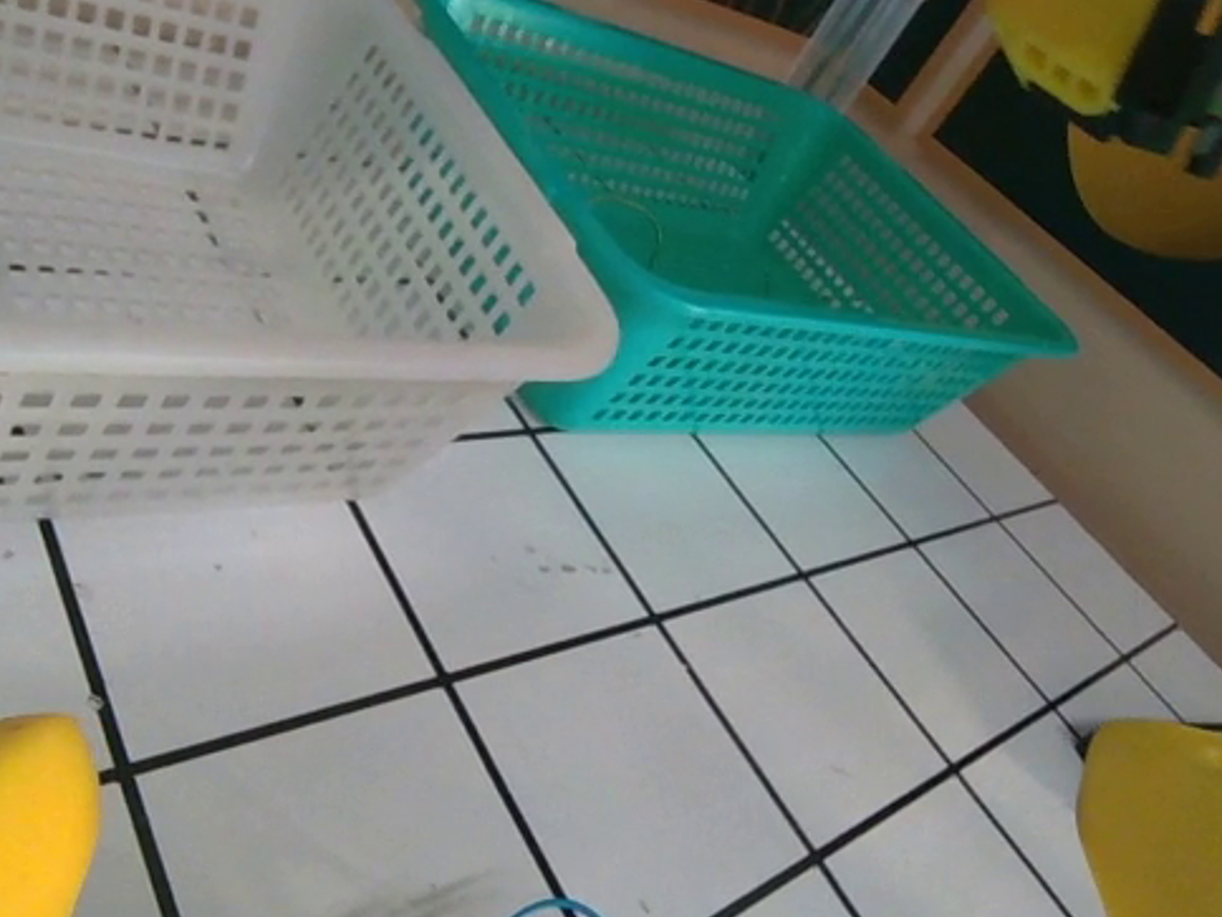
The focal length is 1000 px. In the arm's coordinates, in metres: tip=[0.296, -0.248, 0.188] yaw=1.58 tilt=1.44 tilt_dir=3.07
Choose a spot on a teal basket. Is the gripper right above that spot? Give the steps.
Teal basket: at (869, 334)
Spot straight below the gripper: below the image
Error right in the image ≈ 0.177 m
Error up in the image ≈ 0.309 m
Image right, in the arm's axes = (cos(yaw), sin(yaw)) = (cos(1.58), sin(1.58)) = (-0.009, 1.000)
Image up, in the arm's axes = (-sin(yaw), cos(yaw)) = (-1.000, -0.009)
Move = error right × image right + error up × image up = 0.177 × (-0.009, 1.000) + 0.309 × (-1.000, -0.009) = (-0.311, 0.174) m
New position = tip + move = (0.296, -0.248) + (-0.311, 0.174) = (-0.015, -0.074) m
Distance to move = √((-0.311)² + 0.174²) = 0.356 m
Lined up (within 0.02 m)? 0.356 ≥ 0.02, so no
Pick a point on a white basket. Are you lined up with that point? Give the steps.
White basket: at (147, 221)
Spot straight below the gripper: below the image
Error right in the image ≈ -0.112 m
Error up in the image ≈ 0.320 m
Image right, in the arm's axes = (cos(yaw), sin(yaw)) = (cos(1.58), sin(1.58)) = (-0.009, 1.000)
Image up, in the arm's axes = (-sin(yaw), cos(yaw)) = (-1.000, -0.009)
Move = error right × image right + error up × image up = -0.112 × (-0.009, 1.000) + 0.320 × (-1.000, -0.009) = (-0.319, -0.115) m
New position = tip + move = (0.296, -0.248) + (-0.319, -0.115) = (-0.023, -0.363) m
Distance to move = √((-0.319)² + (-0.115)²) = 0.339 m
Lined up (within 0.02 m)? 0.339 ≥ 0.02, so no
